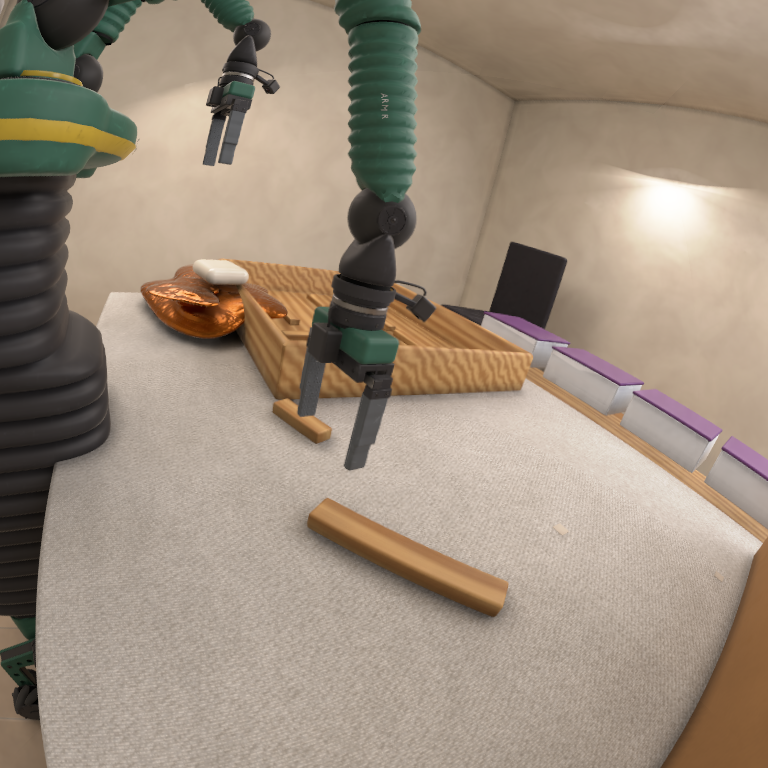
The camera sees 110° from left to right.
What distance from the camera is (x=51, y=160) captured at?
9.33 inches

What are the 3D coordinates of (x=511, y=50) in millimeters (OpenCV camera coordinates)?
(906, -2369, 2040)

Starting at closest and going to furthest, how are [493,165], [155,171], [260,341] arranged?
[260,341] → [155,171] → [493,165]

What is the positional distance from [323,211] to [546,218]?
1785 millimetres

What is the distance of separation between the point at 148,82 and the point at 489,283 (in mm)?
3159

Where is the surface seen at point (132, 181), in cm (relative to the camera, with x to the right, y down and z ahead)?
(-158.2, -127.4, 194.2)

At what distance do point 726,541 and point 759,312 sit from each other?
184.9 centimetres

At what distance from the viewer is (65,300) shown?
1.721 feet

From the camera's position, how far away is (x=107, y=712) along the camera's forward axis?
20.6 centimetres

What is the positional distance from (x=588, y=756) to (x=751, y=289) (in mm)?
2589

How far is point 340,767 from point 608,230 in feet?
10.27

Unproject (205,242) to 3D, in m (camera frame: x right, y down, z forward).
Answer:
(-1.202, -0.953, 2.394)

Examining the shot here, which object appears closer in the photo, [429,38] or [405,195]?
[405,195]

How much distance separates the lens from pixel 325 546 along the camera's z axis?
492 millimetres

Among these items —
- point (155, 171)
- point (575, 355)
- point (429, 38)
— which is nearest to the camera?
point (575, 355)

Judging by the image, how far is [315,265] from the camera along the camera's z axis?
289.4 centimetres

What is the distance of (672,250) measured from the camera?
80.81 inches

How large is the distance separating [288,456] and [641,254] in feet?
8.86

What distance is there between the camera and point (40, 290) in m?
0.37

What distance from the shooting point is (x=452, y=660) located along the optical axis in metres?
0.37

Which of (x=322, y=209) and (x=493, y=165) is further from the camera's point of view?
(x=493, y=165)

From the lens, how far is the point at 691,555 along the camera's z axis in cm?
60.5
